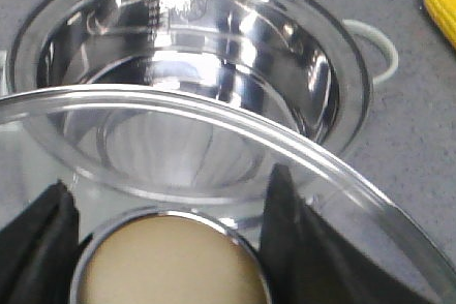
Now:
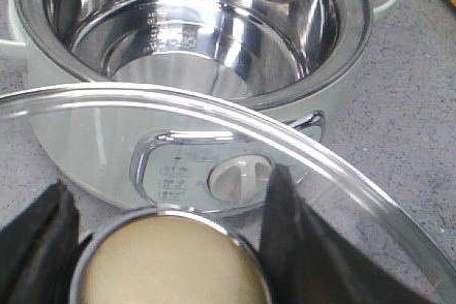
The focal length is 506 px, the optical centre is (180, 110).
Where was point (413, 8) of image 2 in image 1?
[414, 53]
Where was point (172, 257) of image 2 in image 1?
moved
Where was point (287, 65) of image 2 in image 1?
hidden
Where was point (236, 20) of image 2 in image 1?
[236, 77]
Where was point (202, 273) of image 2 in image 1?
moved
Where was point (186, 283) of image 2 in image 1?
moved
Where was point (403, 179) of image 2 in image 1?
hidden
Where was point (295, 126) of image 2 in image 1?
hidden
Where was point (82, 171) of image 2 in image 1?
hidden
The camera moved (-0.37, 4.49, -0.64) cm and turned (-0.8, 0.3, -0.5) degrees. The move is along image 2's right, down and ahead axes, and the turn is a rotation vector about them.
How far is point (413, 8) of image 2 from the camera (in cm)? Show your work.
Match in image 1: (414, 53)
Lens distortion: small
Corrected for the turn = (414, 53) rotated by (0.8, -0.3, 0.5) degrees = (412, 48)
Shift in y = 48 − 8 = 40 px
Pixels from centre = 48 − 110 = -62 px
Depth = (focal length × move down − pixels from centre × move ahead) ÷ shift = (506 × 4.49 − (-62) × (-0.64)) ÷ 40 = (2271.94 − 39.68) ÷ 40 = 2232.26 ÷ 40 = 55.8 cm
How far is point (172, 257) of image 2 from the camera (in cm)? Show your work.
Match in image 1: it moved, so can't triangulate
Estimated depth ≈ 9.9 cm
